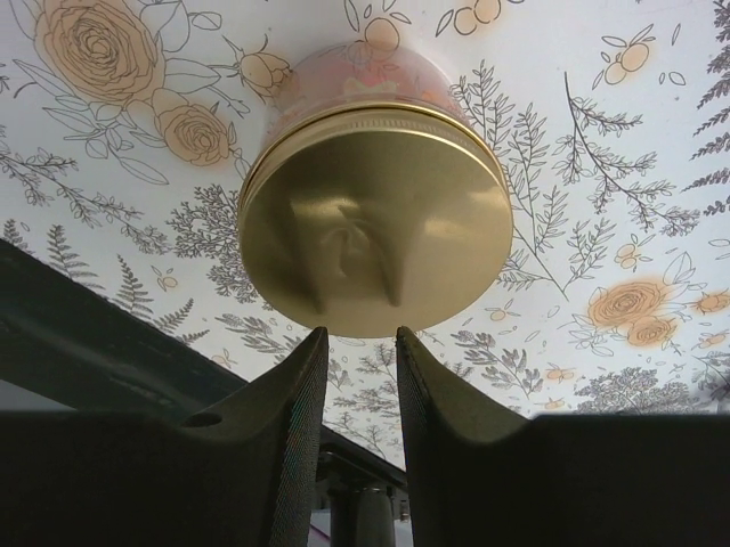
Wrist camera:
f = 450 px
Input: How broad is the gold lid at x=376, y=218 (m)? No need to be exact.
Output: 0.07 metres.
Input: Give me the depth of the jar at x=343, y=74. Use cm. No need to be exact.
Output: 13 centimetres.
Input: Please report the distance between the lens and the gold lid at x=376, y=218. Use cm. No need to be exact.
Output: 12 centimetres.
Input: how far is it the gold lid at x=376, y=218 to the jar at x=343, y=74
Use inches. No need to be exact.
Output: 2 inches.
